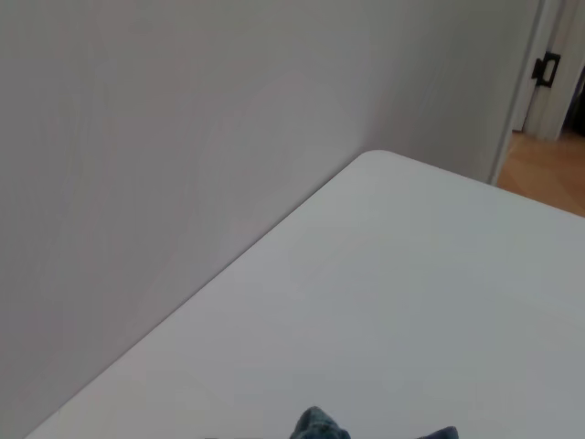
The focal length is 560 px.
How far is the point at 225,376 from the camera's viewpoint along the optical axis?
1.388 feet

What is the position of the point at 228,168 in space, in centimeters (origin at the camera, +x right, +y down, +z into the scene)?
(-4.8, -4.4, 46.0)

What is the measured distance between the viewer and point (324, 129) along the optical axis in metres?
0.57

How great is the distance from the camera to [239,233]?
1.684ft

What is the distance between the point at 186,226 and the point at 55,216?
0.12m

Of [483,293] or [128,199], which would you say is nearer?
[128,199]

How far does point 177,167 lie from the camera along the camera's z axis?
0.41 metres

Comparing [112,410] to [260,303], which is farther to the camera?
[260,303]

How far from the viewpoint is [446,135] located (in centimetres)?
92.7

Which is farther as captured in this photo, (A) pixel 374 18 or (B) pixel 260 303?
(A) pixel 374 18

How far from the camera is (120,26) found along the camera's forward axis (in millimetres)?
326

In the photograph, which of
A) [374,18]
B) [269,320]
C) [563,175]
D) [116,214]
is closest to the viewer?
[116,214]

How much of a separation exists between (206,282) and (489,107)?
31.62 inches

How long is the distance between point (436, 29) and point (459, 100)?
0.22 meters

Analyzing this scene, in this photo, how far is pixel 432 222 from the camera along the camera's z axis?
55.9 centimetres

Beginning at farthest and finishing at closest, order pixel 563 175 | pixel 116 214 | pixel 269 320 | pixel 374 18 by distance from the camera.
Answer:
1. pixel 563 175
2. pixel 374 18
3. pixel 269 320
4. pixel 116 214

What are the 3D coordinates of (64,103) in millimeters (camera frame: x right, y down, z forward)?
(-124, -67, 316)

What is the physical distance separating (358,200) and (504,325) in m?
0.20

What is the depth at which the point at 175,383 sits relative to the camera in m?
0.42

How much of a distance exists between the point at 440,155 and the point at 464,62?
15.8 centimetres

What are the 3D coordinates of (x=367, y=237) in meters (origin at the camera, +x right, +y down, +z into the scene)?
(0.080, 0.015, 0.544)

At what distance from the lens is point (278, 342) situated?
1.465 feet

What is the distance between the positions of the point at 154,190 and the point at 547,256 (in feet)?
1.18
